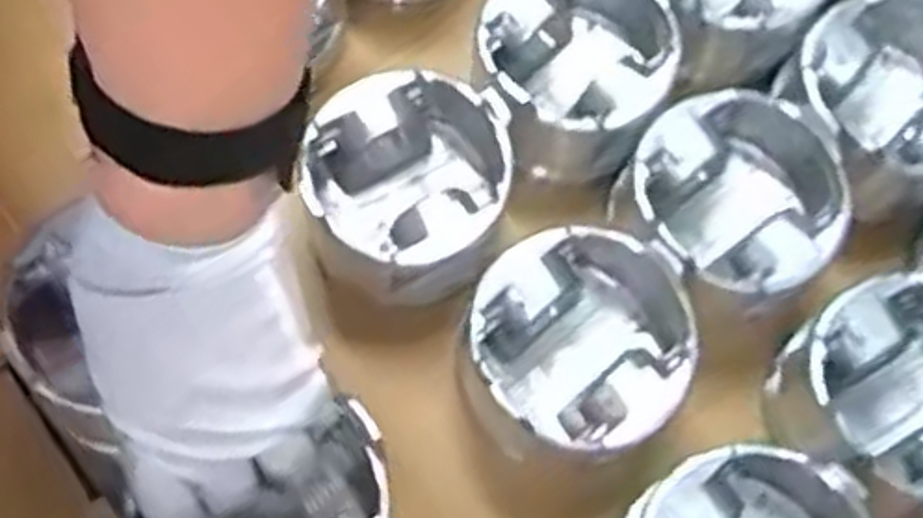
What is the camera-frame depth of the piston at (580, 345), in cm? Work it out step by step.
Edge pixels: (580, 226), (582, 467)
True size across the line of sight ≈ 11.2 cm
Apparent size = sqrt((582 - 580)^2 + (467 - 226)^2) = 241 px
Focal length ≈ 1150 px
Distance = focal length * true size / apparent size = 1150 * 11.2 / 241 = 53.4 cm
